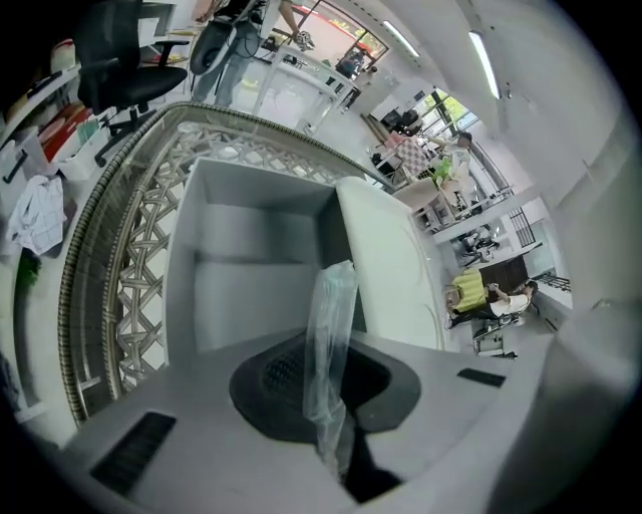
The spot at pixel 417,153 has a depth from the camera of 1.87m.
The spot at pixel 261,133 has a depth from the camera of 0.22m.
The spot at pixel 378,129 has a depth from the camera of 3.94m.
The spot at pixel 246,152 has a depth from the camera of 0.20m.
